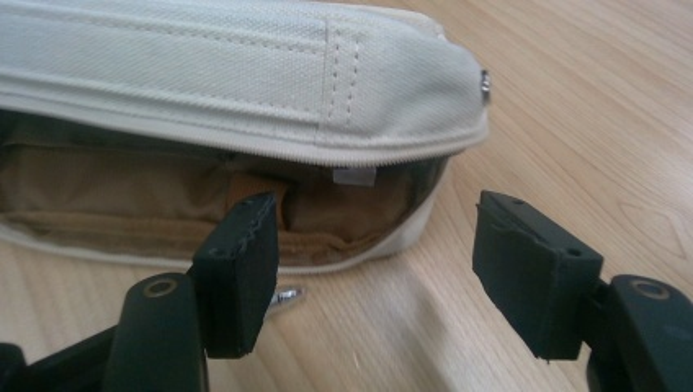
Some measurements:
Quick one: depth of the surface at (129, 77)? The surface at (129, 77) sits about 96 millimeters away.
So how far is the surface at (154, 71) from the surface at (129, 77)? Looks like 7 millimeters.
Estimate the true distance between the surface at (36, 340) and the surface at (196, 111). Estimated: 117 millimeters.
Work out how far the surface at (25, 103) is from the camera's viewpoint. Its depth is about 102 millimeters.
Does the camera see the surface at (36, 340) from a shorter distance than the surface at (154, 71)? Nope
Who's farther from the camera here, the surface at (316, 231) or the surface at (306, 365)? The surface at (316, 231) is the more distant one.
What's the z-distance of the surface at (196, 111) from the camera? Close to 98 millimeters.
